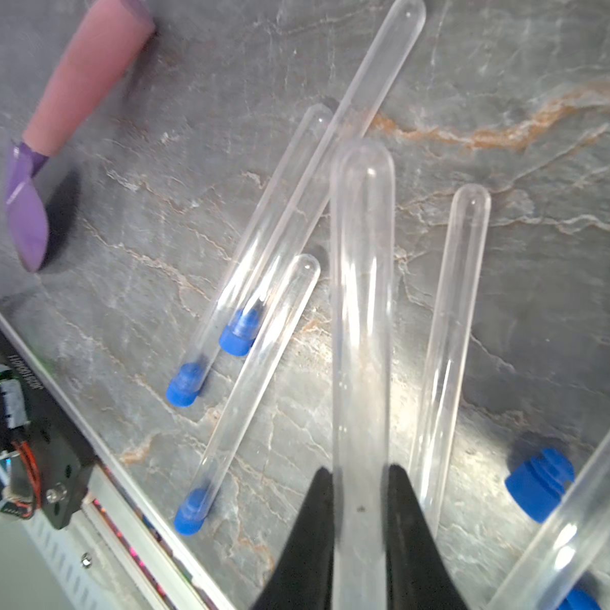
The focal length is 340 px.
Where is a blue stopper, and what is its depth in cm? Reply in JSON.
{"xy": [540, 479], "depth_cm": 11.5}
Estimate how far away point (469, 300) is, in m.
0.131
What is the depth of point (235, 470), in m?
0.186
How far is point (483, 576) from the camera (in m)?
0.134
